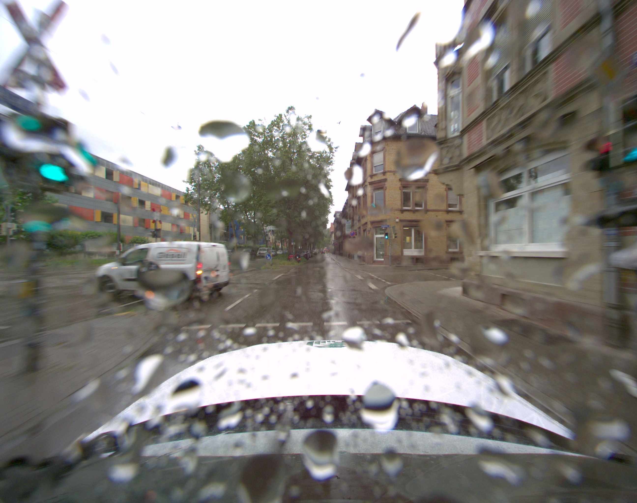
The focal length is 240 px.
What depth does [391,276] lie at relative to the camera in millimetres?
12702

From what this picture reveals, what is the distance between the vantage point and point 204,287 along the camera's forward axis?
272 inches

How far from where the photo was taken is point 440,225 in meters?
21.2

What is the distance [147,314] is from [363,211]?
873 inches

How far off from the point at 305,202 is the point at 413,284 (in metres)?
20.3

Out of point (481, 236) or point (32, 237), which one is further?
point (32, 237)

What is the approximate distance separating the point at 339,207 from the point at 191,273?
85.7 ft

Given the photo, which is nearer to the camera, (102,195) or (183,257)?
(183,257)

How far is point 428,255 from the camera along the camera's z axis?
69.2 feet

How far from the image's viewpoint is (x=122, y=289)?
7.75 meters

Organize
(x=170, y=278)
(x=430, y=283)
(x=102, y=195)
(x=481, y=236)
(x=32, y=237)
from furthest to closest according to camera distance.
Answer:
(x=102, y=195) > (x=32, y=237) > (x=430, y=283) > (x=170, y=278) > (x=481, y=236)

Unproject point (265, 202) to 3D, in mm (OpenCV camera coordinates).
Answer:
(-6718, -5574, 27987)

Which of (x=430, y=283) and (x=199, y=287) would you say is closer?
(x=199, y=287)

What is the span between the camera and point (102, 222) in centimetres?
2967

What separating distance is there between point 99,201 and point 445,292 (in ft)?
127

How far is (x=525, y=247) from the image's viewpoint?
16.8 feet

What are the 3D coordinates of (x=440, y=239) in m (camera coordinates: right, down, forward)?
(10.47, -0.91, 21.18)

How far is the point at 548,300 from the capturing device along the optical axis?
4270 millimetres

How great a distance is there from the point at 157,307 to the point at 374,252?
18108mm

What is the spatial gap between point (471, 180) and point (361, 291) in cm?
467

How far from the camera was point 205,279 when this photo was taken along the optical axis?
713 centimetres

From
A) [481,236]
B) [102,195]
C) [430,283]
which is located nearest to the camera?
[481,236]

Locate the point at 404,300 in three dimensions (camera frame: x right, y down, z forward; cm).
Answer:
(236, 145, 689)
